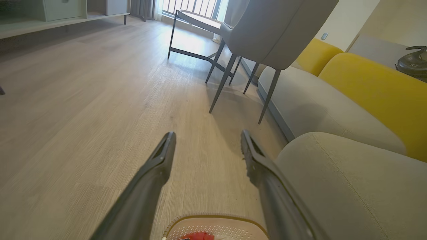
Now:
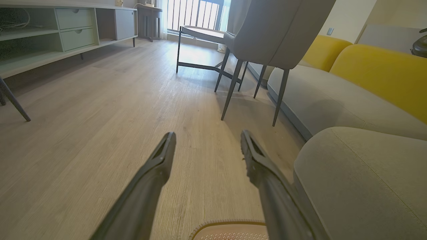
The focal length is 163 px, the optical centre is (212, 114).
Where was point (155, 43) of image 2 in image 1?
[148, 23]
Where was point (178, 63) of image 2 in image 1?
[170, 48]
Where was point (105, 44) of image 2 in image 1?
[94, 18]
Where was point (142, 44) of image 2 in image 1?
[134, 22]
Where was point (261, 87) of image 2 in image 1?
[251, 83]
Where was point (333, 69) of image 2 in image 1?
[322, 75]
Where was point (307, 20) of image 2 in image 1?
[305, 23]
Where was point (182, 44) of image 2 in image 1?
[176, 29]
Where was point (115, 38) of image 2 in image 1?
[105, 13]
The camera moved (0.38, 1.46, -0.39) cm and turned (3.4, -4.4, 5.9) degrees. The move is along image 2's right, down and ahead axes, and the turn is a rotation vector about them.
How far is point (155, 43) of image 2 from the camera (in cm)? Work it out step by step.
In image 1: (148, 23)
Lens distortion: small
Without the rotation = (148, 23) rotated by (-3.4, 4.4, -5.9) degrees = (156, 44)
Shift in x = 156 - 155 = 1 px, too small to triangulate
Depth ≈ 301.3 cm
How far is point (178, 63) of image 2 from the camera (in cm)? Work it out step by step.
In image 1: (170, 48)
Lens distortion: small
Without the rotation = (170, 48) rotated by (-3.4, 4.4, -5.9) degrees = (178, 64)
Shift in y = 64 - 63 = 1 px, too small to triangulate
Depth ≈ 175.3 cm
